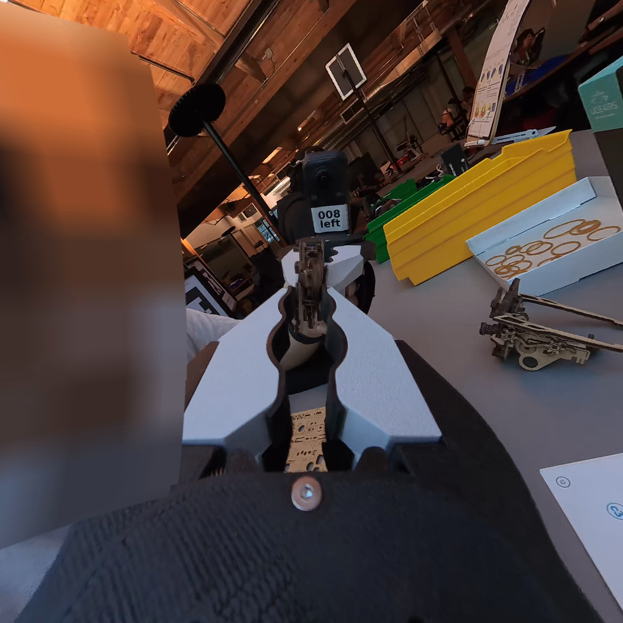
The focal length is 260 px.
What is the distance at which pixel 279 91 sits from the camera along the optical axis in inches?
173.05

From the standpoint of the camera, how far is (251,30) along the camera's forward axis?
3.016 metres

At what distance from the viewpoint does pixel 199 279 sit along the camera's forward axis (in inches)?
39.76

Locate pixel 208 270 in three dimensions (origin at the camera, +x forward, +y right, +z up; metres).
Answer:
(1.269, -0.500, 0.199)

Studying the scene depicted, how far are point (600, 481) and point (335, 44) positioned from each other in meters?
5.651

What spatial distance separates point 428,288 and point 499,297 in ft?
0.749

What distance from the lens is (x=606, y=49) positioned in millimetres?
2625

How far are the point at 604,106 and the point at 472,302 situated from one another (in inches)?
8.41

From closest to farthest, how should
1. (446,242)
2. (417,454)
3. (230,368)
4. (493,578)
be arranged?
(493,578) < (417,454) < (230,368) < (446,242)

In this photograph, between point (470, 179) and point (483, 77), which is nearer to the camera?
point (470, 179)

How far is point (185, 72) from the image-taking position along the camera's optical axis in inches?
137.28

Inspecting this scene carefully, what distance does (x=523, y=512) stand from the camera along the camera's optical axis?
0.167ft

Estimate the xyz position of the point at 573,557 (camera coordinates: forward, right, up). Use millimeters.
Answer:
(135, 135, -127)

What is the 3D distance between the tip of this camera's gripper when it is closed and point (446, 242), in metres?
0.398

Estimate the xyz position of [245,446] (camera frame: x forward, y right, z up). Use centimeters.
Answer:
(6.6, -1.7, -3.4)

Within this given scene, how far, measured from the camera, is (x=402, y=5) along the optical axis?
362.8 centimetres

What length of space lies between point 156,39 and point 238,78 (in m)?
1.557

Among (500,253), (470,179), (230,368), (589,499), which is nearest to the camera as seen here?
(230,368)

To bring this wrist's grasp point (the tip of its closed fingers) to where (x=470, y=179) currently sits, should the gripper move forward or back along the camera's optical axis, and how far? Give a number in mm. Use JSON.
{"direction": "forward", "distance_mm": 413}

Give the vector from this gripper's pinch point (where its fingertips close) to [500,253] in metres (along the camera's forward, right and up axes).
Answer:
(0.261, 0.301, 0.079)

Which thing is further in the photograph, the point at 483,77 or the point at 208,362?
the point at 483,77

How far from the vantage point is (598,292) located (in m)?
0.252

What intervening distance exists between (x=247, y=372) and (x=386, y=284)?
570mm

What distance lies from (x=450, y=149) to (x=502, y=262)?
855mm

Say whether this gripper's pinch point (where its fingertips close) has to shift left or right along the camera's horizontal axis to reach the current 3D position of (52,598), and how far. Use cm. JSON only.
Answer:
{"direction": "left", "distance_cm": 3.9}

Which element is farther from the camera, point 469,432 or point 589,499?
point 589,499

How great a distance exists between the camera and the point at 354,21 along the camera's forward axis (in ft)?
12.417
